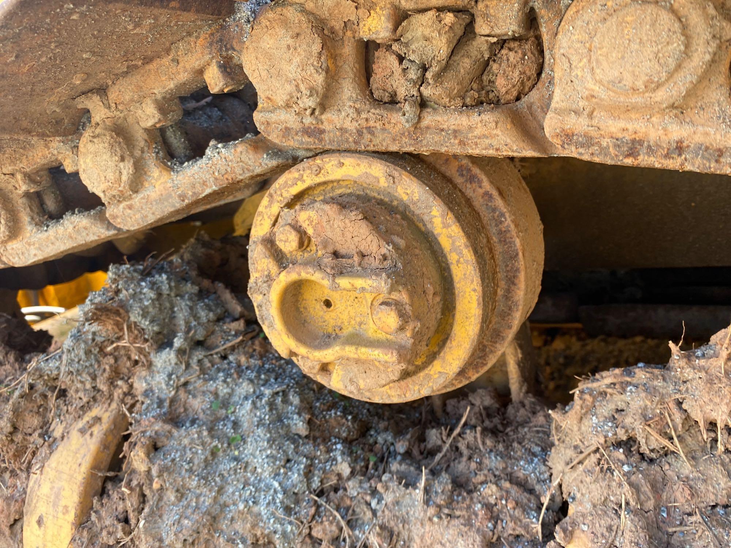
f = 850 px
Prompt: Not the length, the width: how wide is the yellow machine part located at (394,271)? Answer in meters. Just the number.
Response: 0.215

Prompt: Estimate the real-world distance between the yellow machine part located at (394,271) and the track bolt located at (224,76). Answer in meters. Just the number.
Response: 0.227

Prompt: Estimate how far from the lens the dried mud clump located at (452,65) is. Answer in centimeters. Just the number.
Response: 64.8

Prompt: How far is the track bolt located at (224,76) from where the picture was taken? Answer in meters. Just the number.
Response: 0.740

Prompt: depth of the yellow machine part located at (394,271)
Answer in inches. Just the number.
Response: 27.4

